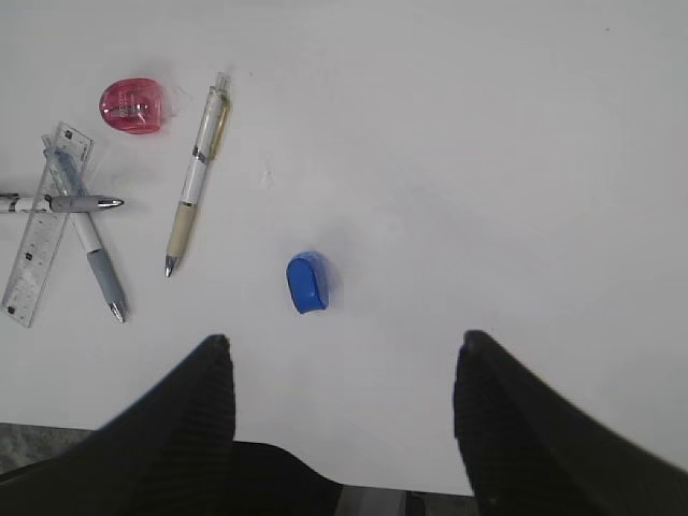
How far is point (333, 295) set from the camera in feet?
1.209

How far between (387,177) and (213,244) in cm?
13.4

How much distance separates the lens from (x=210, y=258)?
38.2 centimetres

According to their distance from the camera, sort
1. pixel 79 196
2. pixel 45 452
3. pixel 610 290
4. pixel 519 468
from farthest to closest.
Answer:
1. pixel 45 452
2. pixel 79 196
3. pixel 610 290
4. pixel 519 468

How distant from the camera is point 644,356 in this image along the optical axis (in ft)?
1.109

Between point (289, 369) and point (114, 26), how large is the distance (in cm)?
28.0

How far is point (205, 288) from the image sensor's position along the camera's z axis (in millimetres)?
383

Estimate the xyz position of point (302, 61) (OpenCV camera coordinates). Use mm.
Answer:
(-30, -122, 369)

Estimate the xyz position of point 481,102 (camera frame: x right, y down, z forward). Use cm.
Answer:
(8.9, -8.9, 35.1)

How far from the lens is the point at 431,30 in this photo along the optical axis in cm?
35.5

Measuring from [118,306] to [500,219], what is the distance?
0.276 meters

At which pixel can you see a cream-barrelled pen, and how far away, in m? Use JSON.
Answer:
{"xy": [195, 177], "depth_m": 0.372}

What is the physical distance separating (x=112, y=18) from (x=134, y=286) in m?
0.197

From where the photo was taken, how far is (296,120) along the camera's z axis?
370 millimetres

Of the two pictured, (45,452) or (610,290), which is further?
(45,452)

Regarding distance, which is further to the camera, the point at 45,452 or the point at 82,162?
the point at 45,452

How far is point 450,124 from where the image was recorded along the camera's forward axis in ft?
1.161

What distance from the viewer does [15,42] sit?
1.315 feet
